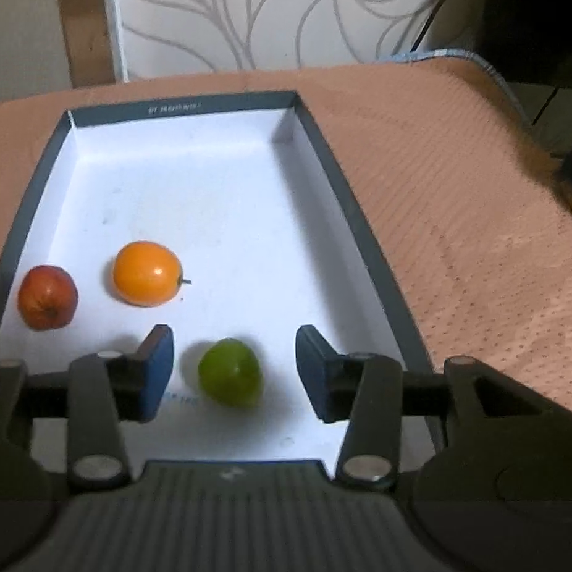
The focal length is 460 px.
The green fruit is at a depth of 17 cm.
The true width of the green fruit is 3 cm.
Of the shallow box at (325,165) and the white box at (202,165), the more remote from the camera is the white box.
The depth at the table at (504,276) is 24 cm.
